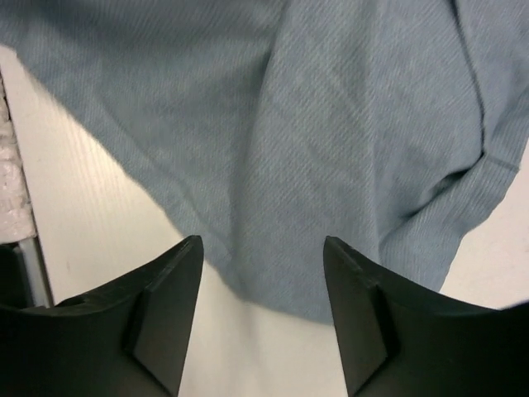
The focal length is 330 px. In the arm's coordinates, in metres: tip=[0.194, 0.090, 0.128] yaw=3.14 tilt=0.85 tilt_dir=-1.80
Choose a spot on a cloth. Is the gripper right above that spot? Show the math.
Cloth: pixel (243, 157)
Going straight down, the gripper lands at: (235, 221)
Gap right in the picture ≈ 0.005 m
Gap up in the picture ≈ 0.047 m
Picture right, in the arm's axes = (cos(yaw), sin(yaw)) = (cos(3.14), sin(3.14)) = (-1.000, 0.002)
Picture up, in the arm's axes = (-sin(yaw), cos(yaw)) = (-0.002, -1.000)
Move = gap right × picture right + gap up × picture up = 0.005 × (-1.000, 0.002) + 0.047 × (-0.002, -1.000) = (-0.005, -0.047) m
Target = tip + move = (0.194, 0.090) + (-0.005, -0.047) = (0.189, 0.043) m
Distance to move = √((-0.005)² + (-0.047)²) = 0.047 m
Lined up (within 0.02 m)? 0.047 ≥ 0.02, so no
